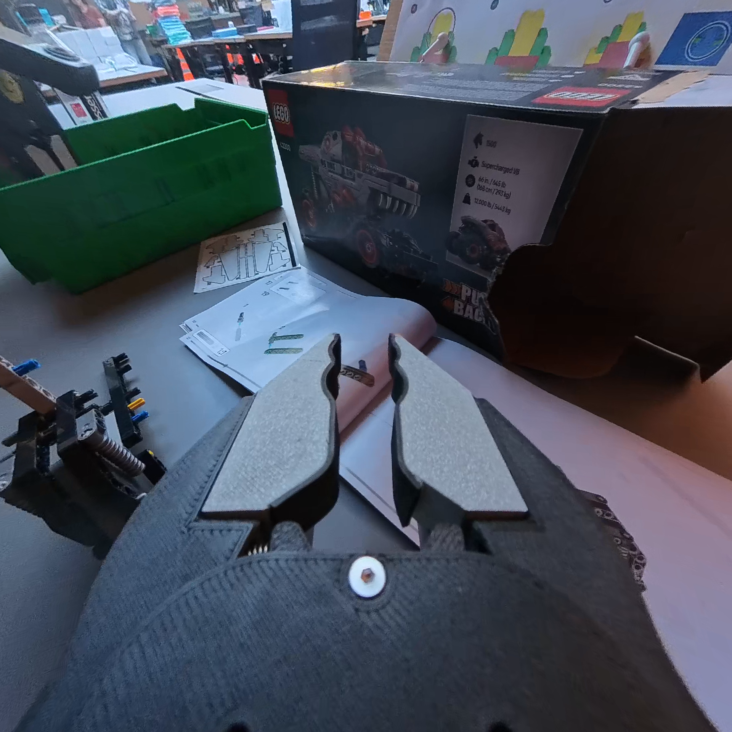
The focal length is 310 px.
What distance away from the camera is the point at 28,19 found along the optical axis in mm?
3040

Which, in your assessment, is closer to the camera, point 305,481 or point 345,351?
point 305,481

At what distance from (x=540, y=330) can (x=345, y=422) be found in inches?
6.26

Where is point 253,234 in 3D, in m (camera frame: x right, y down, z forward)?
(-0.139, -0.163, 0.380)

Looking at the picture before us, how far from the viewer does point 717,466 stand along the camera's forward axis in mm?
162

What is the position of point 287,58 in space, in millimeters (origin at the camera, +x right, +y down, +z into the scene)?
(-713, -2789, 2782)

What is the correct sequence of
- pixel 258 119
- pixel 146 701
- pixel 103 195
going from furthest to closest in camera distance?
pixel 258 119
pixel 103 195
pixel 146 701

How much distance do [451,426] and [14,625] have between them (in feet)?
0.740

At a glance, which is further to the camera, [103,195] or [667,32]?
[103,195]

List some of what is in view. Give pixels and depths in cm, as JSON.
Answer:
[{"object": "open booklet", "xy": [285, 317], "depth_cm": 26.7}]

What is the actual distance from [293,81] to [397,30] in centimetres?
17.0

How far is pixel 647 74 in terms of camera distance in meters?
0.149

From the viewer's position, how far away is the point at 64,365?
0.848 ft

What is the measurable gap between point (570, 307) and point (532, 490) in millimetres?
218

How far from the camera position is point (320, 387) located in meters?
0.098

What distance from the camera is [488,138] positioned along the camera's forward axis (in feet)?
0.479

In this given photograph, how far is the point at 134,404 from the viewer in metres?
0.199

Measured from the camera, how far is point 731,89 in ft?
0.375
